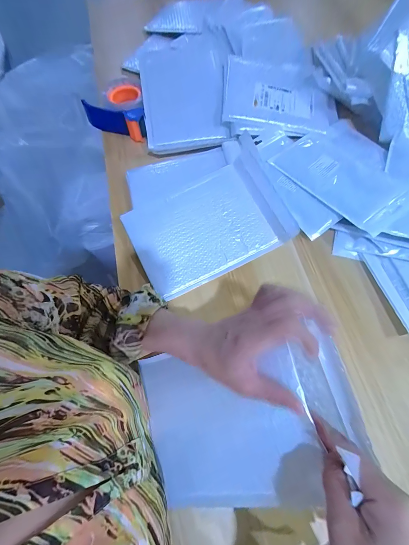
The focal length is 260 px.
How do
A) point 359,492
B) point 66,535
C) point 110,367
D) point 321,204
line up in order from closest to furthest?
point 66,535 < point 359,492 < point 110,367 < point 321,204

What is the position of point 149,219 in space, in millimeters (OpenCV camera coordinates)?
(-96, -93, 451)

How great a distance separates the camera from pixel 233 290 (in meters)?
0.426

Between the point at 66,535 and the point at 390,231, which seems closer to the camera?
the point at 66,535

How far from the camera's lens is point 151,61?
63.8cm

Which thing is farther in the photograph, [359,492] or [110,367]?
[110,367]

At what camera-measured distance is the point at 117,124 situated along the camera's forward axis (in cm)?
54.1

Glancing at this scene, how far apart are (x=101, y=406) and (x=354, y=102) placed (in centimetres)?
64.5

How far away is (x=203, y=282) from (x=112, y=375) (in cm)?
21.9

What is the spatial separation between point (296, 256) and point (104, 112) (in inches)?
18.74

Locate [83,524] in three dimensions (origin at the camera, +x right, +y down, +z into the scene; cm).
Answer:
(-7.6, 15.9, 16.2)

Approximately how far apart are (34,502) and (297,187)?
512mm

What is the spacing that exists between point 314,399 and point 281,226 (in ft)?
0.902

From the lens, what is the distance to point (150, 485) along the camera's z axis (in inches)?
9.28

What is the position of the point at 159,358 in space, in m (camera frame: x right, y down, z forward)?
(-0.062, 0.120, 0.360)

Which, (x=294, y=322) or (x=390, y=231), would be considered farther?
(x=390, y=231)

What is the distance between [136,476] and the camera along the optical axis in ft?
0.717

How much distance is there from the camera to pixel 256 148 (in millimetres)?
518

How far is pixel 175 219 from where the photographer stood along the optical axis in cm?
45.1

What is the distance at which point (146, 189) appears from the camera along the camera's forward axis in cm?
47.7

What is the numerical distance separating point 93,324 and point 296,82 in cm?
63.5

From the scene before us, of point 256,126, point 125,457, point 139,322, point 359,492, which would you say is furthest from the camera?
point 256,126

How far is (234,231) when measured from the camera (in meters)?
0.447
